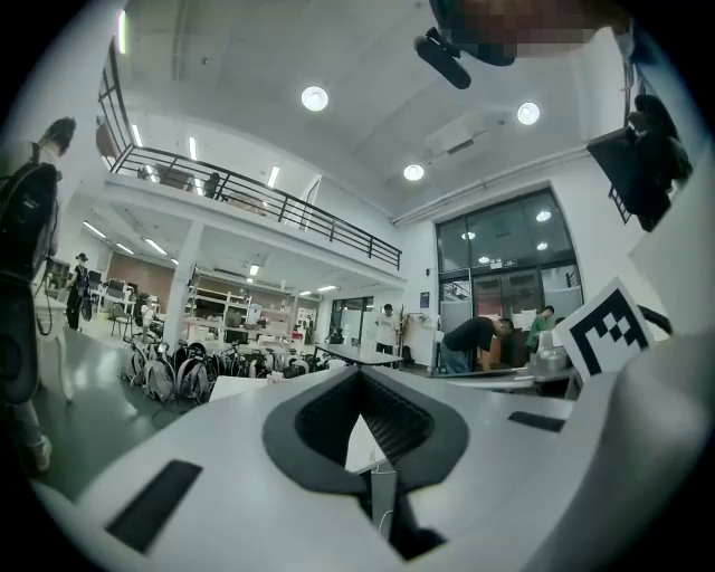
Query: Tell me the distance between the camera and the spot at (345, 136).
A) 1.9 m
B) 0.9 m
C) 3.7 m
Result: C) 3.7 m
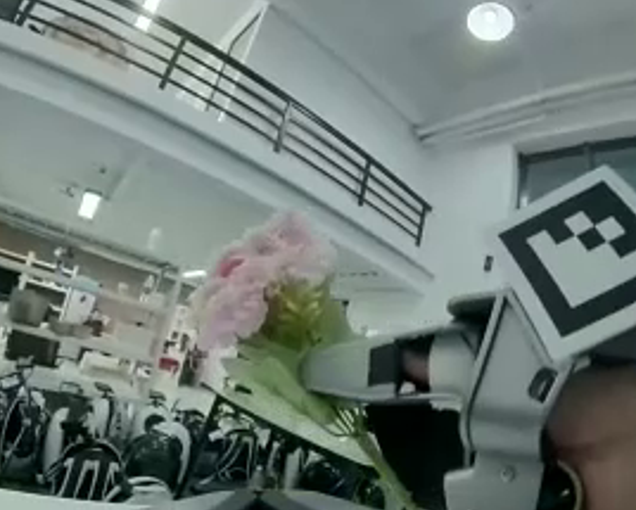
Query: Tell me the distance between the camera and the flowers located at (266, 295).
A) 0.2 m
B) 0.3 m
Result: A) 0.2 m
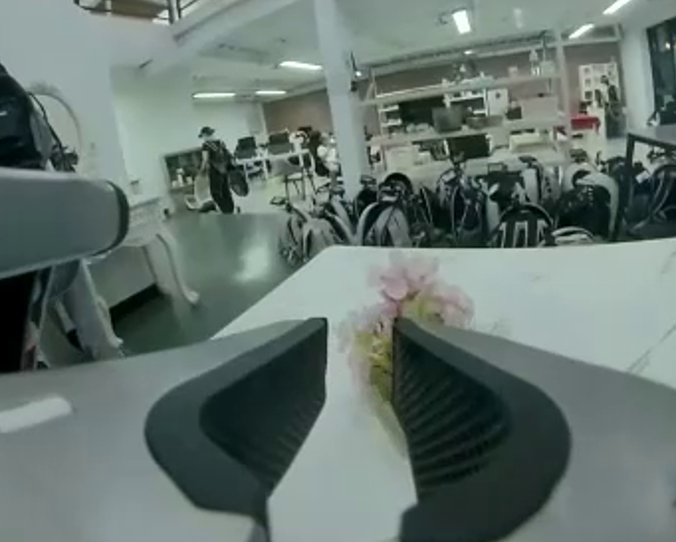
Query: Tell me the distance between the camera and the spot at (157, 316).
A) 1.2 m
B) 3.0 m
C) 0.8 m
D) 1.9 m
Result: D) 1.9 m
